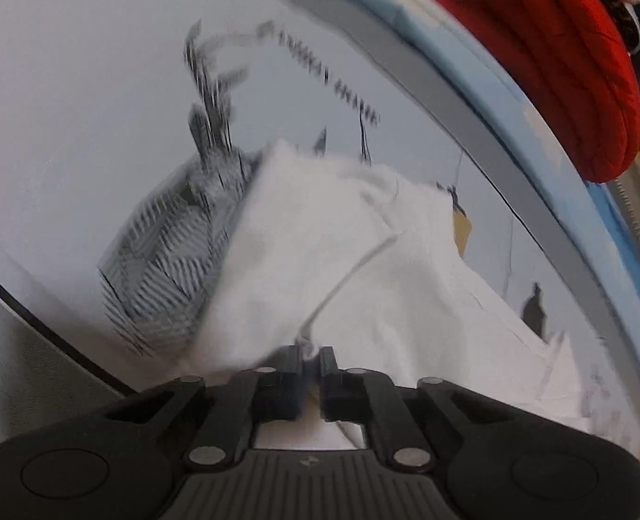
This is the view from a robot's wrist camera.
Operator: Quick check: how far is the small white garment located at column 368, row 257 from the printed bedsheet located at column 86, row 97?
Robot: About 0.193 m, straight-line.
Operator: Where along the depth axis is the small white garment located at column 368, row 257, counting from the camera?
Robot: About 0.191 m from the camera.
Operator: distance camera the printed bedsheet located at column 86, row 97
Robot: 0.156 m from the camera.
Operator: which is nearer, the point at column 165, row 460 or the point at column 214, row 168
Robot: I'd say the point at column 165, row 460.
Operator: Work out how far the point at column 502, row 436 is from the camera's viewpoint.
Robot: Roughly 0.062 m.
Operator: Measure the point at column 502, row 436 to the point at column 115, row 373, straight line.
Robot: They're about 0.156 m apart.
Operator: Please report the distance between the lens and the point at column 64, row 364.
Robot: The point at column 64, row 364 sits about 0.125 m away.
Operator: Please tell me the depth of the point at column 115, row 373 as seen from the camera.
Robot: Close to 0.137 m.
